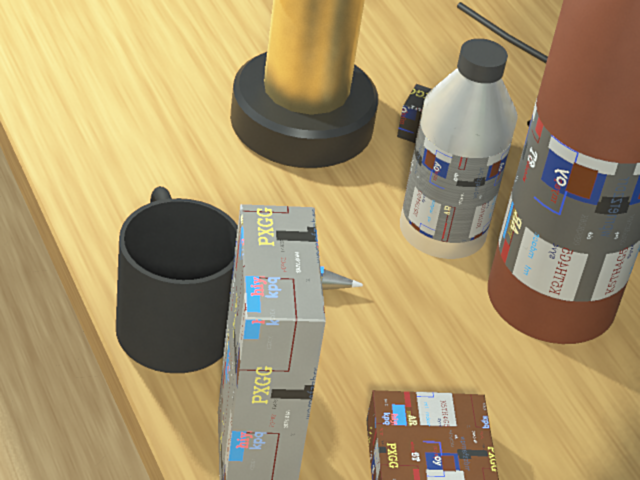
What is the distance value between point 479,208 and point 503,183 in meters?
0.10

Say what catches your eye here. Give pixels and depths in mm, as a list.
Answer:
- mug [171,308]: 908 mm
- box [270,344]: 767 mm

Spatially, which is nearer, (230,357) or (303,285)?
(303,285)

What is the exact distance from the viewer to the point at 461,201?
101.5cm

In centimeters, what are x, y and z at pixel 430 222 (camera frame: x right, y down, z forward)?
(7.4, -1.2, 103.3)

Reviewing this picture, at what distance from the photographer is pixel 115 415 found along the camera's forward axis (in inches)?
66.86

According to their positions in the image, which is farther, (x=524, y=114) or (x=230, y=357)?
(x=524, y=114)

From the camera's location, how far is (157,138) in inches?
43.59

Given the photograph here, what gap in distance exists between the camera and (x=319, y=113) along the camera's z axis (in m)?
1.09

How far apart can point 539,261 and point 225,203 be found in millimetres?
229

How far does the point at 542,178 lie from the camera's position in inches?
36.67

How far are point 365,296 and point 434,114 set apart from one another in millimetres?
128

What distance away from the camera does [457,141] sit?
3.223 feet

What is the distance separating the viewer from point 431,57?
1218mm

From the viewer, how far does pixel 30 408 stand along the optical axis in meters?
1.69

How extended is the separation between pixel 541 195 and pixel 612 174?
0.05 m

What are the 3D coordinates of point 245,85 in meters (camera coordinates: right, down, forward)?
(-0.053, -0.111, 1.107)

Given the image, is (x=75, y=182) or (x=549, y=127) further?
(x=75, y=182)
